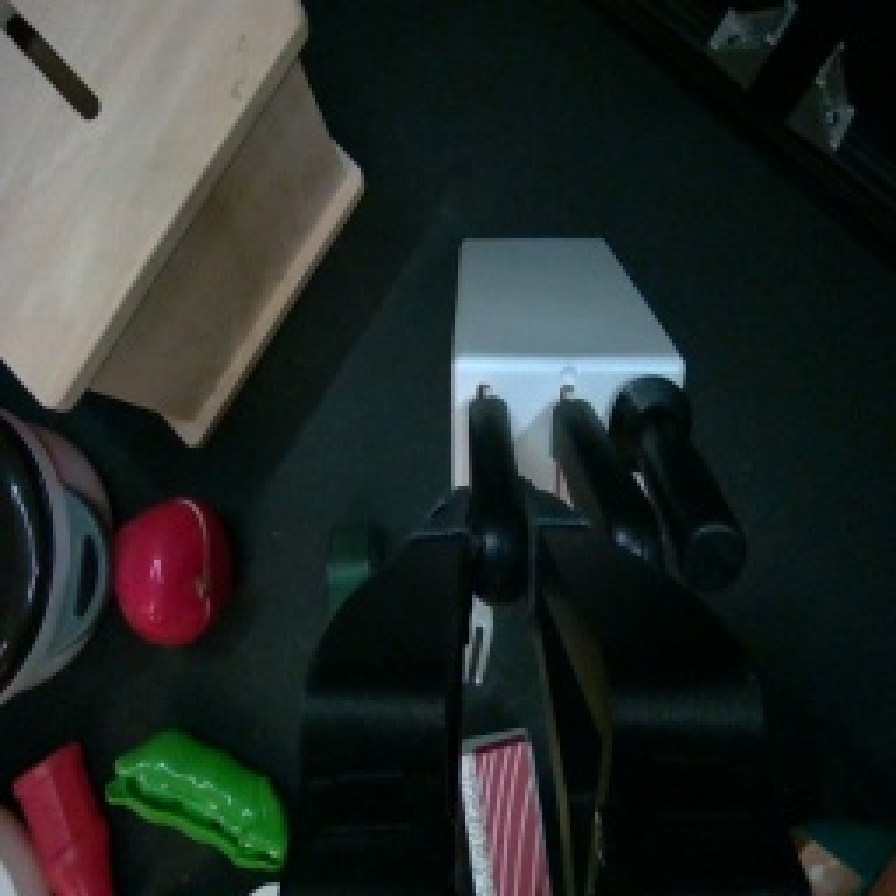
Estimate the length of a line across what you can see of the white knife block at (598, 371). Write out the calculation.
Physical span ~ 7.6 cm
Opposite edges: (453, 371), (684, 371)
Span in pixels = 684 - 453 = 231 px
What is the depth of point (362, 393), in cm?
32.8
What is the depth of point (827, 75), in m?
0.28
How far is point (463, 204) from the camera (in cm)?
33.4
